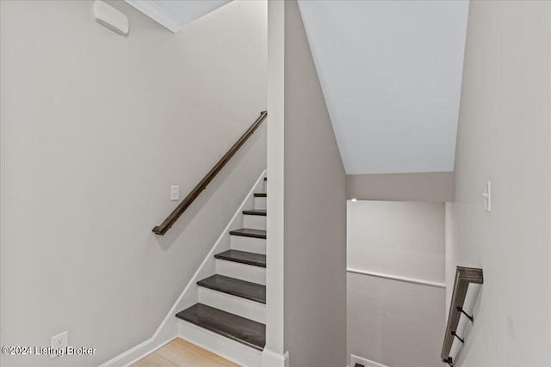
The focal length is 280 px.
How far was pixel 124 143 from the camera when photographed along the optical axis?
5.93 ft

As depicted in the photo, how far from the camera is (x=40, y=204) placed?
141cm

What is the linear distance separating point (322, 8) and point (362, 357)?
4.83 meters

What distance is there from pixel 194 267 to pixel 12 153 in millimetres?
1453

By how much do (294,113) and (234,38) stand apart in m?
1.66

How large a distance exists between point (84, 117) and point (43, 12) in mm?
529

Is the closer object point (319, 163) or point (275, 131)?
point (275, 131)

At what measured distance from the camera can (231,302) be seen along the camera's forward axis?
2.16 metres

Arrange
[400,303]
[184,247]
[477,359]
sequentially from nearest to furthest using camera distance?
[477,359]
[184,247]
[400,303]

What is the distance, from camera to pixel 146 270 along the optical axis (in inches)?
76.8

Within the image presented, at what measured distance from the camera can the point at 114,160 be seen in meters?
1.75

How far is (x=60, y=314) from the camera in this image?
1485 millimetres

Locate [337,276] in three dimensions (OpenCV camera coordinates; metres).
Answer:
(0.60, 0.90, 2.69)

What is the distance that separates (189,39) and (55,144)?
1.37 metres

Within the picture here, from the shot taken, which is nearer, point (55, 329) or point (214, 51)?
point (55, 329)

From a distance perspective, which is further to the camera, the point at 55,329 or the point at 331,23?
the point at 331,23

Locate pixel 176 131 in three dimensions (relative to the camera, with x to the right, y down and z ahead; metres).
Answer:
(-0.78, -0.42, 2.20)

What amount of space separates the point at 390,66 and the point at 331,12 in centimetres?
54

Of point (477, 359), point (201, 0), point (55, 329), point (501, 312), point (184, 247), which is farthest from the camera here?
point (184, 247)

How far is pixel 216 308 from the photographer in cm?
223

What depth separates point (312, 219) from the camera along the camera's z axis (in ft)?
6.83

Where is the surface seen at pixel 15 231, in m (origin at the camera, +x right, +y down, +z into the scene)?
(-1.23, 0.23, 1.32)

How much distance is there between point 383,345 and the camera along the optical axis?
14.0 feet
